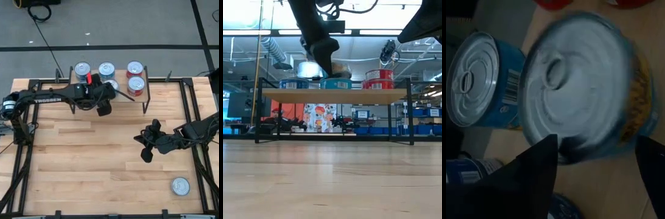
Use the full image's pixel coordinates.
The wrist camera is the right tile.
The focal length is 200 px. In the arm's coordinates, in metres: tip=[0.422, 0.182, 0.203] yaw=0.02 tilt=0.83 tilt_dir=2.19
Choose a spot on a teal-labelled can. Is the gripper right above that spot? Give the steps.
Teal-labelled can: pixel (587, 91)
Going straight down, the gripper lands at: (600, 145)
Error right in the picture: about 0.000 m
Error up in the picture: about 0.028 m
Picture right, in the arm's axes = (cos(yaw), sin(yaw)) = (cos(0.02), sin(0.02)) = (1.000, 0.020)
Picture up, in the arm's axes = (-sin(yaw), cos(yaw)) = (-0.020, 1.000)
Move = error right * picture right + error up * picture up = 0.000 * (1.000, 0.020) + 0.028 * (-0.020, 1.000) = (-0.001, 0.028) m
New position = tip + move = (0.422, 0.182) + (-0.001, 0.028) = (0.421, 0.210) m
Distance to move = sqrt((-0.001)^2 + 0.028^2) = 0.028 m
Lined up (within 0.02 m)? 0.028 >= 0.02, so no
